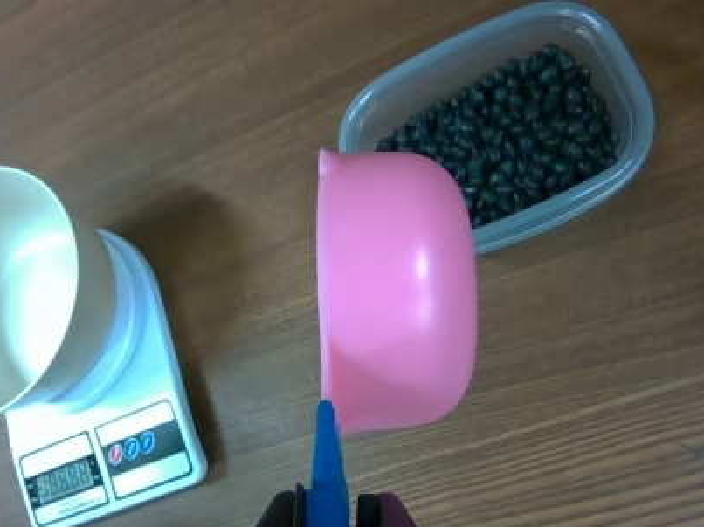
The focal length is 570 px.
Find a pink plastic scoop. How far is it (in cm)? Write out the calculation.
Position in the image: (399, 281)
Edges: (318, 292), (475, 287)
Size in the image = √((475 - 318)² + (292 - 287)²) = 157 px
Real size ≈ 3.3 cm
Distance from the camera = focal length × real size / size in the image = 570 × 3.3 / 157 = 12.0 cm
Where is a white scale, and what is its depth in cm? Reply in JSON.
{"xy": [107, 451], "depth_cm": 41.0}
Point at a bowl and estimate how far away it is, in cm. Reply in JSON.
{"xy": [453, 63], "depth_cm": 32.9}
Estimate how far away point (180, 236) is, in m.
0.443
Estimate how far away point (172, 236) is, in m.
0.445
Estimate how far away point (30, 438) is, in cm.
42.9
